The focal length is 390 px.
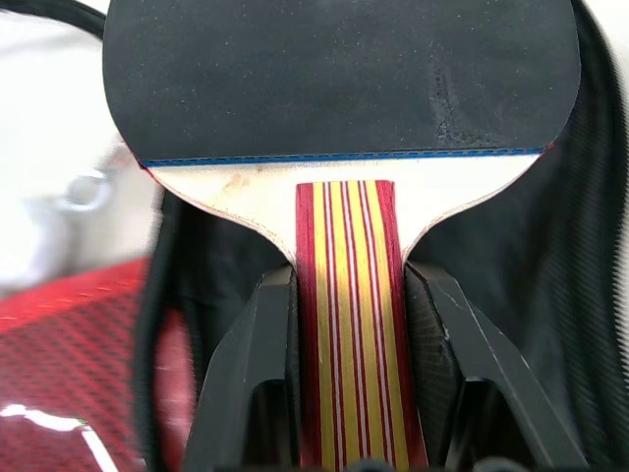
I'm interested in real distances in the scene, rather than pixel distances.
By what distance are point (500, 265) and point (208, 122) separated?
0.105m

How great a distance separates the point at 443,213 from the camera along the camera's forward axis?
10.1cm

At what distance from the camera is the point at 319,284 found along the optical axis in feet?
0.283

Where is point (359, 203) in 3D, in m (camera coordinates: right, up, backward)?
(0.012, 0.008, -0.098)

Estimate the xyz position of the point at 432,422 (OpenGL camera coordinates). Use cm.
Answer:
(2.2, -3.3, -6.9)

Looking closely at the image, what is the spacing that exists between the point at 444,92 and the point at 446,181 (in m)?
0.027

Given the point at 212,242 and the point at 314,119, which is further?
the point at 212,242

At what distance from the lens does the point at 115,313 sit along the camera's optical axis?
140 mm

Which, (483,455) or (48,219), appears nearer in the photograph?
(483,455)

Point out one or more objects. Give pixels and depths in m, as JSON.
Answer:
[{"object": "table tennis paddle", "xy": [339, 80], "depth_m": 0.111}]

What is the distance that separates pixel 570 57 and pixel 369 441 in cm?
12.2

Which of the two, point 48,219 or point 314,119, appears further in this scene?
point 48,219

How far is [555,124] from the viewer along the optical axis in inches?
4.35

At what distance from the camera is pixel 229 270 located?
15.0 centimetres

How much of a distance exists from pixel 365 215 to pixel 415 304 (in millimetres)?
26

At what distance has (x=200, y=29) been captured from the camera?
0.114 metres

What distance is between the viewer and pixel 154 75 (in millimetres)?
111

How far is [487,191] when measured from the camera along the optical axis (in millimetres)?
103
